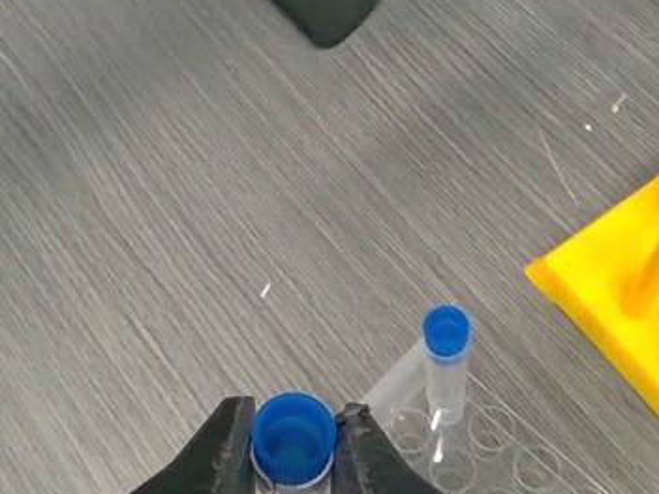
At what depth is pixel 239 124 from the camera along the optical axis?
364mm

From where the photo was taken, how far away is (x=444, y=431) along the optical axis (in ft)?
0.958

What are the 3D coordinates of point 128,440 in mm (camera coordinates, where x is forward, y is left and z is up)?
(306, 78, -75)

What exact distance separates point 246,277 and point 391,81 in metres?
0.109

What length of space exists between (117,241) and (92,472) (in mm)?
98

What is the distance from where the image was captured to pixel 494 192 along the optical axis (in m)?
0.336

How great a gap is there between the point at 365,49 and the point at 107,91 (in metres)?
0.120

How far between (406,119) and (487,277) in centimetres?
8.1

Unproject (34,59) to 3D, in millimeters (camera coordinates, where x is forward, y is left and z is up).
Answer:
(393, 141, 89)

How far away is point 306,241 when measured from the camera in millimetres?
336

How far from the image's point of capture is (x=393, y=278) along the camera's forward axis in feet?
1.064

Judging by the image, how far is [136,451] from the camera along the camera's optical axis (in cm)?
30.4

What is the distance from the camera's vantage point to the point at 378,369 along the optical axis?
30.9 centimetres

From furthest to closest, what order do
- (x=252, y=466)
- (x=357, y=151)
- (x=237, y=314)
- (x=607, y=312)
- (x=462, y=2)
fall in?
(x=462, y=2) > (x=357, y=151) > (x=237, y=314) > (x=607, y=312) > (x=252, y=466)

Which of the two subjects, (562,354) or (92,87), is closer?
(562,354)

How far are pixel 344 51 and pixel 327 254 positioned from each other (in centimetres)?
10.1

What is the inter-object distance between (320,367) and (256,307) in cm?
3.7

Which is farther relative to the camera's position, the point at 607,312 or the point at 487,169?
the point at 487,169

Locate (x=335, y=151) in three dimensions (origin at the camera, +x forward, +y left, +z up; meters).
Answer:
(0.353, -0.002, 0.040)

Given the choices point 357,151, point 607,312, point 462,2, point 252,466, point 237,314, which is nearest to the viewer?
point 252,466

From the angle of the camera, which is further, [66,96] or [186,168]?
[66,96]

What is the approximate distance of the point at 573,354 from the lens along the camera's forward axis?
0.996ft

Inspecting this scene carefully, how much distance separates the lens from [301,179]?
1.145 feet
